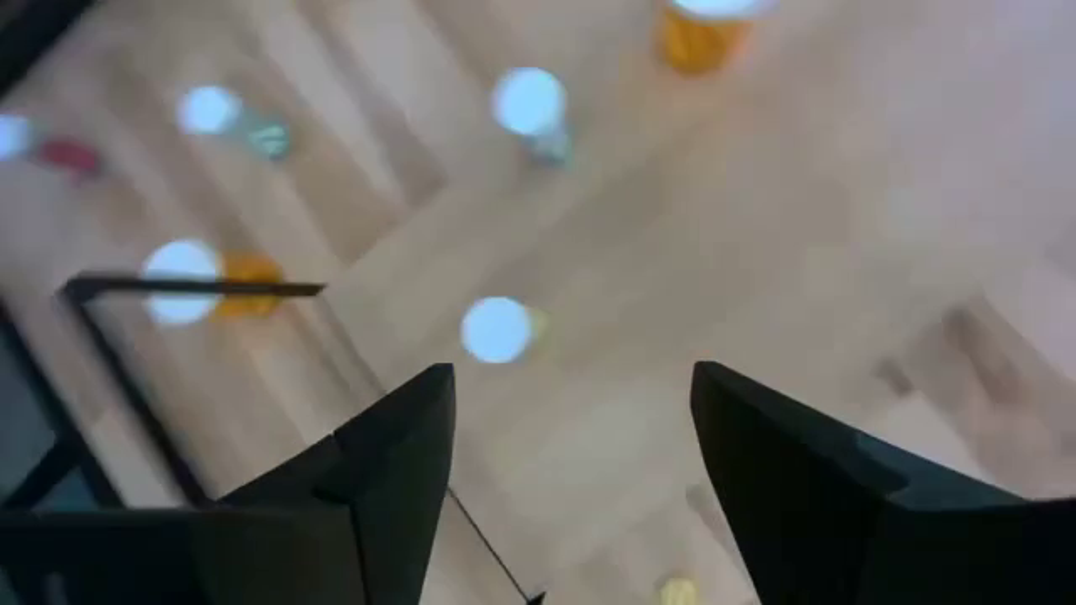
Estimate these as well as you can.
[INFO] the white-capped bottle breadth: 3 cm
